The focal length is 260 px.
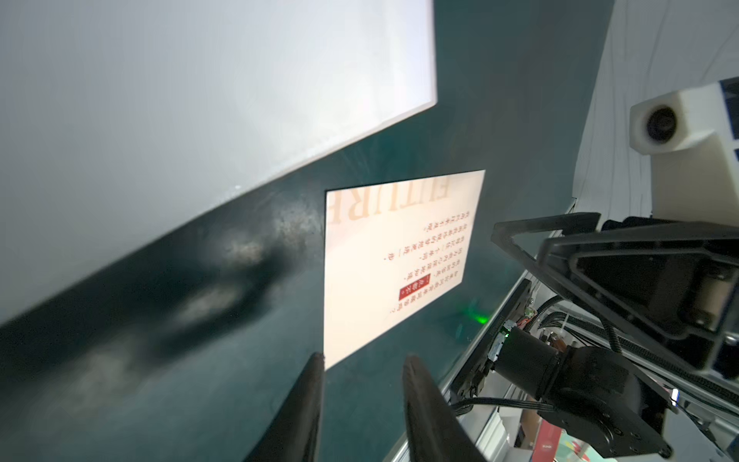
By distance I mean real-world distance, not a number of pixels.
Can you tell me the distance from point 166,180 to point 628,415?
0.381m

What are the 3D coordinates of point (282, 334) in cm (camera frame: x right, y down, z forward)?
(-3.6, 4.3, 11.0)

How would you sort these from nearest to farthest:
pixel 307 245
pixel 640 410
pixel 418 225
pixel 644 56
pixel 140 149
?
pixel 140 149
pixel 307 245
pixel 418 225
pixel 640 410
pixel 644 56

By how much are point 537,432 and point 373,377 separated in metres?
0.628

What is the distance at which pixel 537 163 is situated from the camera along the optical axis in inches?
10.60

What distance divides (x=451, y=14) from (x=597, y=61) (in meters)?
0.323

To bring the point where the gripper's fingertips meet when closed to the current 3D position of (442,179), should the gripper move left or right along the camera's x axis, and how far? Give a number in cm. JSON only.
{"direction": "right", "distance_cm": 4.5}

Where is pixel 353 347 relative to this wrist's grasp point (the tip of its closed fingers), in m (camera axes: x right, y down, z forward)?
(-0.008, 0.014, 0.051)

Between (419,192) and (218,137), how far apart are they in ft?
0.335

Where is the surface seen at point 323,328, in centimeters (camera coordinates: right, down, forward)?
(-2.1, 4.7, 12.6)

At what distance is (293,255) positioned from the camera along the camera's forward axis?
4.05 inches

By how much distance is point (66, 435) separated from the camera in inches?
2.74

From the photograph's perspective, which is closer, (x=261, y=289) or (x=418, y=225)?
(x=261, y=289)

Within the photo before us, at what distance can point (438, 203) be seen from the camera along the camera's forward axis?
0.161 m

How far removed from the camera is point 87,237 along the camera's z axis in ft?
0.198

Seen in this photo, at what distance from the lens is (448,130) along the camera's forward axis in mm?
146

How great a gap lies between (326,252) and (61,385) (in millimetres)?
82

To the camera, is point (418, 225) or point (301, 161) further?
point (418, 225)

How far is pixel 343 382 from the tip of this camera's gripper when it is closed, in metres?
0.068

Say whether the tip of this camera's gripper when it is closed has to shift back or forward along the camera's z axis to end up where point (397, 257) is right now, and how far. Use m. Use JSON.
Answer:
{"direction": "forward", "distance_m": 0.054}

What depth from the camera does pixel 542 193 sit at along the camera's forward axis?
315 mm

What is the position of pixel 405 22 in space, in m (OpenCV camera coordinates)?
(0.014, -0.073, 0.098)

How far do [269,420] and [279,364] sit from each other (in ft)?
0.091

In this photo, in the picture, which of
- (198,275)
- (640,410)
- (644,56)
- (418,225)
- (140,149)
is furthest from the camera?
(644,56)

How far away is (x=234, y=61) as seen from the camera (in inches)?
2.62

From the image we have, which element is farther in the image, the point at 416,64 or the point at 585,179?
the point at 585,179

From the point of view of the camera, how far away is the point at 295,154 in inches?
3.49
